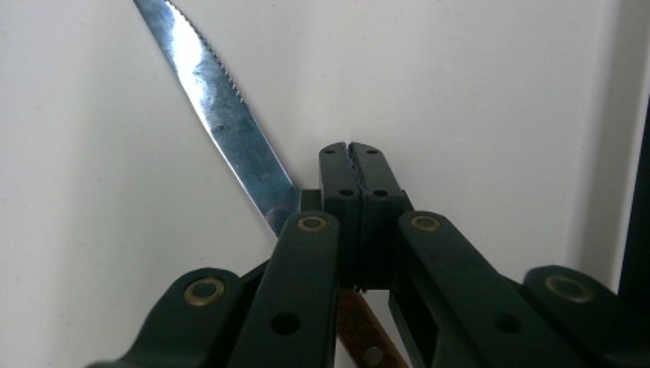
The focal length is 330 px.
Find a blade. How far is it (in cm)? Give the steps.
Location: (223, 111)
Edges: (202, 120), (240, 97)
Apparent size = sqrt((240 - 202)^2 + (120 - 97)^2) = 44 px
Physical size: about 1.5 cm
Depth = focal length * physical size / apparent size = 330 * 1.5 / 44 = 11.2 cm
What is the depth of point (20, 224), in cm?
10.8
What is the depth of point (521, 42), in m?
0.115
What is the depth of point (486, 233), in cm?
11.7
